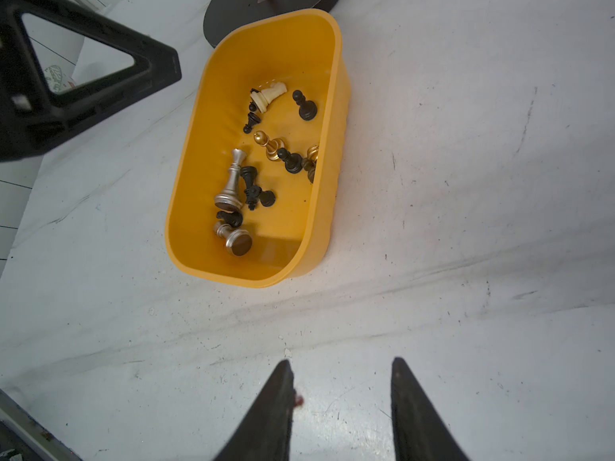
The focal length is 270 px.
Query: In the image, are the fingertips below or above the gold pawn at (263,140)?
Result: In the image, the fingertips are below the gold pawn at (263,140).
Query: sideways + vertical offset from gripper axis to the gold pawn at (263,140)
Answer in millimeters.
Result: The gripper should go 85 millimeters left and 32 millimeters up.
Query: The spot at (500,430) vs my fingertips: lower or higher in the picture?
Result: The spot at (500,430) is lower in the picture.
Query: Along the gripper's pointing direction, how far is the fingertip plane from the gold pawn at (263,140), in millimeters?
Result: Roughly 237 millimeters ahead of the tips.
